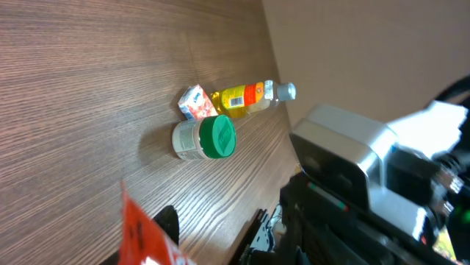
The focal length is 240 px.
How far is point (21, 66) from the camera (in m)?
0.225
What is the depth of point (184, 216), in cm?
38.6
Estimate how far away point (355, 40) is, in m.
0.711
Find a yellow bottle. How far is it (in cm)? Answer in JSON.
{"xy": [244, 99], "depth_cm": 44.7}
